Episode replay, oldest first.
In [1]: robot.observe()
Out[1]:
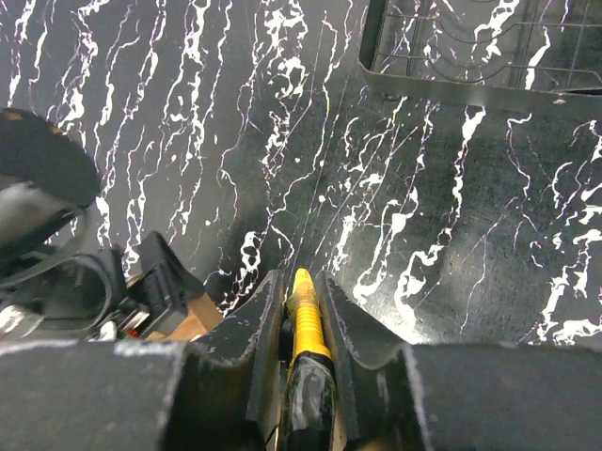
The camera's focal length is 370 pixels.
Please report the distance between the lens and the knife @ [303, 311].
Estimated at 11.8 centimeters.
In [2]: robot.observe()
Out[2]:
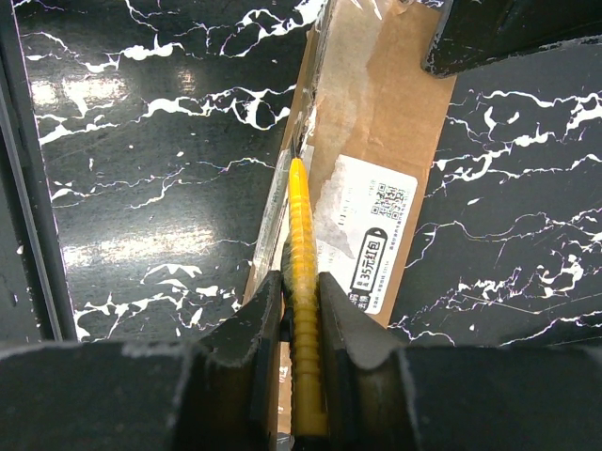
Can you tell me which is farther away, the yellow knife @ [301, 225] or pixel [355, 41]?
Pixel [355, 41] is farther.
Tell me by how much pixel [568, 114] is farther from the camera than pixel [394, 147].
Around 9.9 centimeters, I think.
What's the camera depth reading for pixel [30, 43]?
Approximately 21.4 centimeters.
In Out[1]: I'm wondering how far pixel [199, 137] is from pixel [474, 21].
The distance is about 30.4 centimeters.
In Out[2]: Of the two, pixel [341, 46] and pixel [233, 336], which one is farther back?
Pixel [341, 46] lies farther out.
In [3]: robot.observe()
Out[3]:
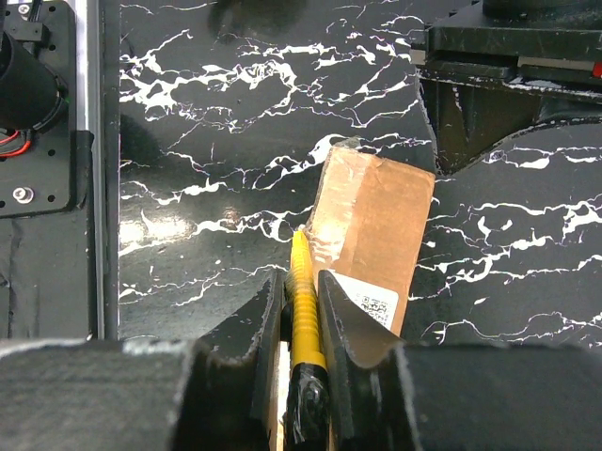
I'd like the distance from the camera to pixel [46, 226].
The depth is 30.3 centimeters.
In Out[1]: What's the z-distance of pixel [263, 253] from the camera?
Roughly 39.9 centimeters.
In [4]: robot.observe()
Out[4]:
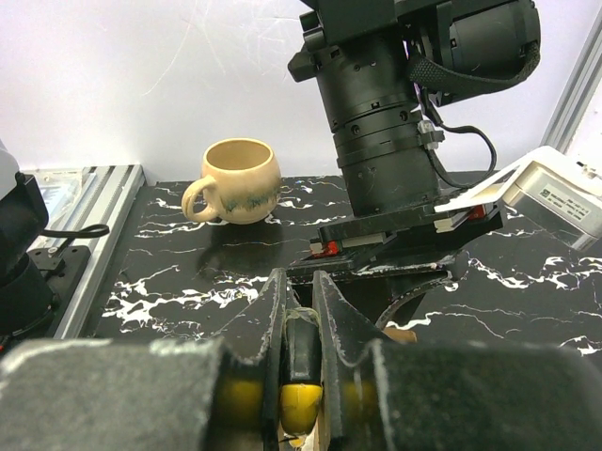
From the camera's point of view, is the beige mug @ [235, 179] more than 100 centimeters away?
No
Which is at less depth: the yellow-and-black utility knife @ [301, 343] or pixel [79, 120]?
The yellow-and-black utility knife @ [301, 343] is in front.
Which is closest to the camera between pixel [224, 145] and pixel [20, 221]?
Pixel [20, 221], it seems.
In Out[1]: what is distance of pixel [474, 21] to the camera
The depth is 33.5 centimeters.
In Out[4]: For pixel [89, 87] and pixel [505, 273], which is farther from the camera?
Farther: pixel [89, 87]
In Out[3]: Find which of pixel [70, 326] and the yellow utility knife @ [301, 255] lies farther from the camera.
I think pixel [70, 326].
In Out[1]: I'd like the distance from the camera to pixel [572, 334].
31.0 centimeters, roughly.
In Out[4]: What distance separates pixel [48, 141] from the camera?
56.8 centimeters, roughly.
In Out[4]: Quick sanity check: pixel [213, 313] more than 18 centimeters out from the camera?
Yes
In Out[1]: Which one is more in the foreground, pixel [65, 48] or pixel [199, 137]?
The nearer one is pixel [199, 137].
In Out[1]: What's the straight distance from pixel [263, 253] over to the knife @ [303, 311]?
The distance is about 28.5 centimeters.
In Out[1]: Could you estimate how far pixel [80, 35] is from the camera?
48.4 centimeters.
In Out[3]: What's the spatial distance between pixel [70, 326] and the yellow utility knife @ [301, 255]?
Just about 23.4 centimeters.
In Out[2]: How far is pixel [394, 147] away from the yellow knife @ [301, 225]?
Approximately 7.5 centimeters.
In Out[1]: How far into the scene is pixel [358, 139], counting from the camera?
36.8 centimeters, roughly.
